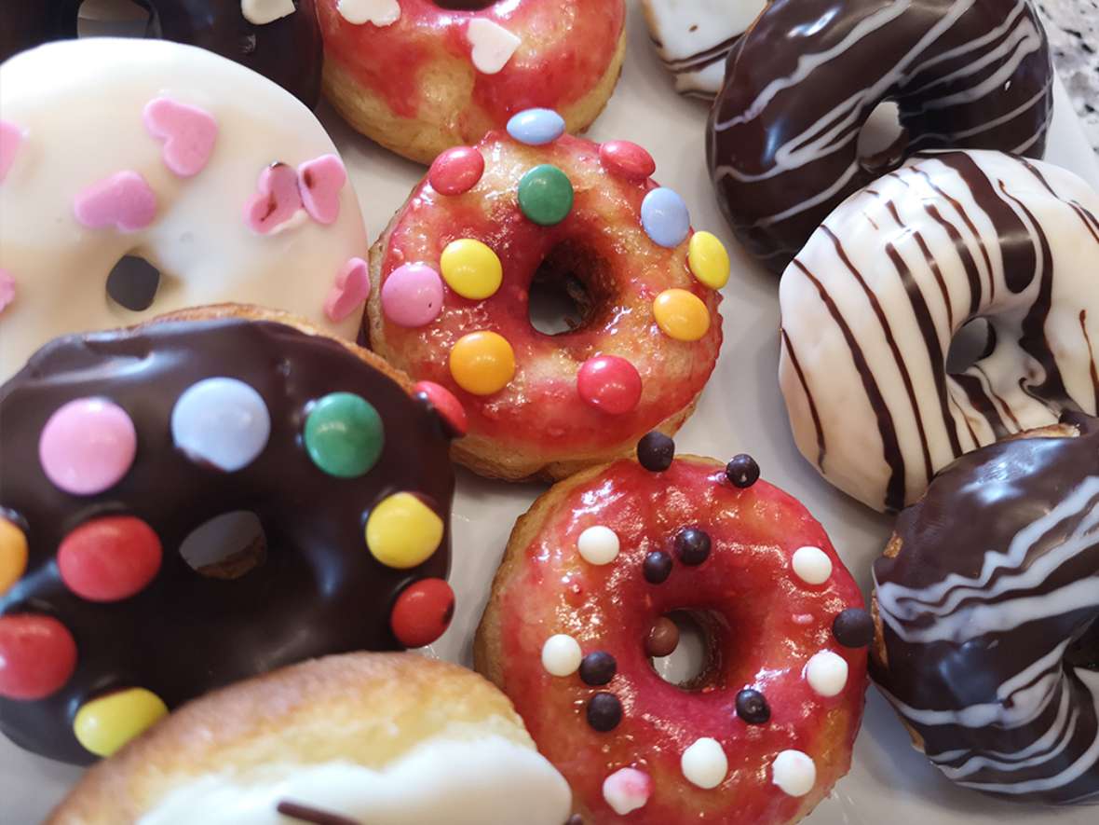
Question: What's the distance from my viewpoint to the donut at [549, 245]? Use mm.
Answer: That's 260 millimetres.

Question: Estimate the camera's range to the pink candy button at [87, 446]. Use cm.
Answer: Maybe 18.1 centimetres.

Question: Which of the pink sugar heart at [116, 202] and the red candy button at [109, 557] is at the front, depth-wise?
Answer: It looks like the red candy button is nearer.

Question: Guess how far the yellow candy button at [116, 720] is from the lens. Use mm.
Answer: 185 millimetres, roughly.

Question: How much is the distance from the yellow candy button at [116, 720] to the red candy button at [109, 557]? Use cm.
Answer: Just about 2.2 centimetres.

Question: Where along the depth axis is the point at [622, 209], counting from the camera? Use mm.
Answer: Roughly 263 millimetres.

